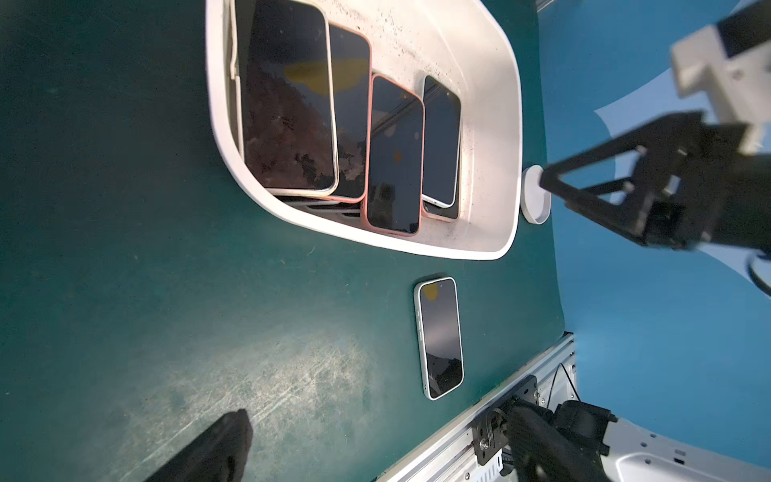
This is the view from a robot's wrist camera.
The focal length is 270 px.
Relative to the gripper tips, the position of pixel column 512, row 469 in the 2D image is lower.
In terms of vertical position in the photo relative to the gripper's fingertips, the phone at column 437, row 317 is further up.
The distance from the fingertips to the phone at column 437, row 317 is 281 millimeters.
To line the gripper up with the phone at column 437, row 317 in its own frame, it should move 78 millimeters to the right and 141 millimeters down.
